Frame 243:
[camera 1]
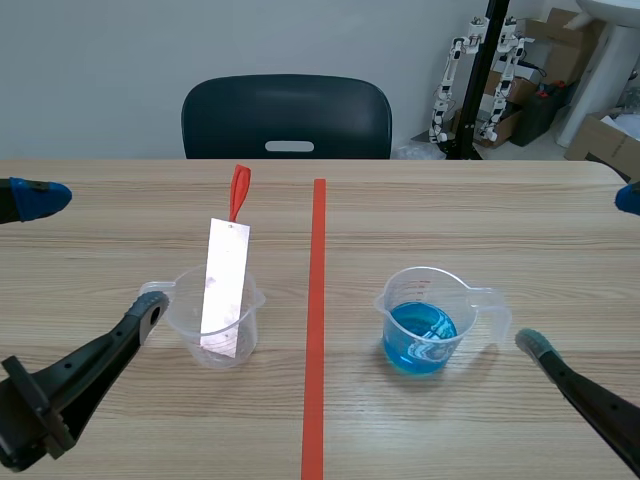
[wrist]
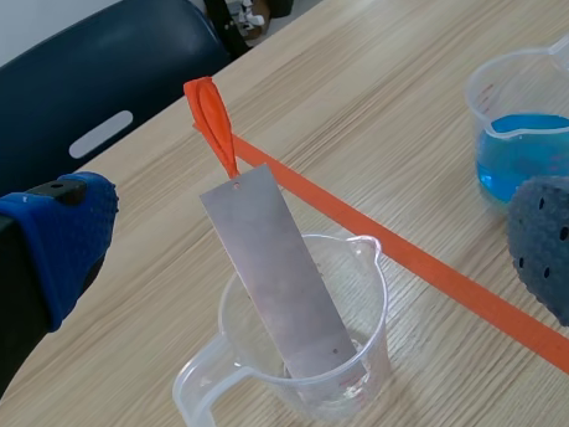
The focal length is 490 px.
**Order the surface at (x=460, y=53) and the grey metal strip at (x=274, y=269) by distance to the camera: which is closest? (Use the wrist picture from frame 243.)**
The grey metal strip at (x=274, y=269).

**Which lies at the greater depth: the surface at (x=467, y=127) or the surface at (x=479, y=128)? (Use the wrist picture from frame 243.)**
The surface at (x=467, y=127).

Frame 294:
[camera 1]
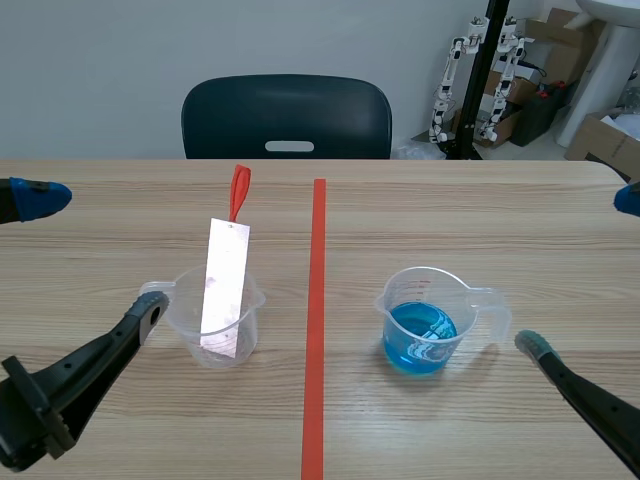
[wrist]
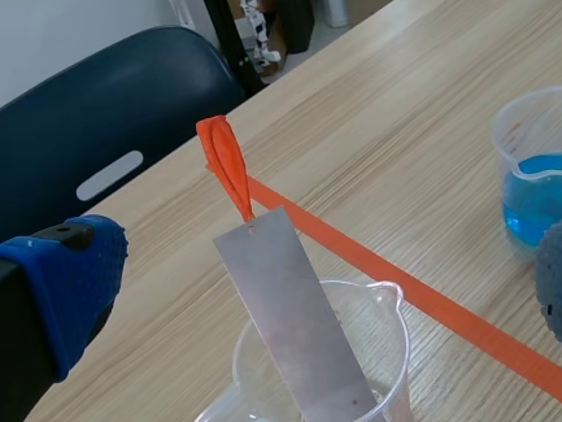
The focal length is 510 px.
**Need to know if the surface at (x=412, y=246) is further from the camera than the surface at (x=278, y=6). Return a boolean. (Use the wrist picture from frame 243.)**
False

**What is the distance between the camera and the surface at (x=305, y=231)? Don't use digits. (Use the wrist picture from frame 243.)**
Four hundred eleven millimetres.

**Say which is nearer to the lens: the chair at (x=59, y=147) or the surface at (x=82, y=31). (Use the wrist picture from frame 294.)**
The chair at (x=59, y=147).

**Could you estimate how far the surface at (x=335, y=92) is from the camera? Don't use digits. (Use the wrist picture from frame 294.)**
Six hundred four millimetres.

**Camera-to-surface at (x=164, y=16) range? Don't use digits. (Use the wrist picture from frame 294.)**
One thousand eight hundred ten millimetres.

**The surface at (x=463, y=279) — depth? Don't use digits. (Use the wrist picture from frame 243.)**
Three hundred forty-six millimetres.

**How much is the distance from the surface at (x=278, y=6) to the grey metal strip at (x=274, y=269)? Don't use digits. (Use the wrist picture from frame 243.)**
Two thousand two hundred ninety-nine millimetres.

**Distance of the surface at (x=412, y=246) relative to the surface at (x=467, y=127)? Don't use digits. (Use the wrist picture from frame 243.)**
One hundred forty-three millimetres.

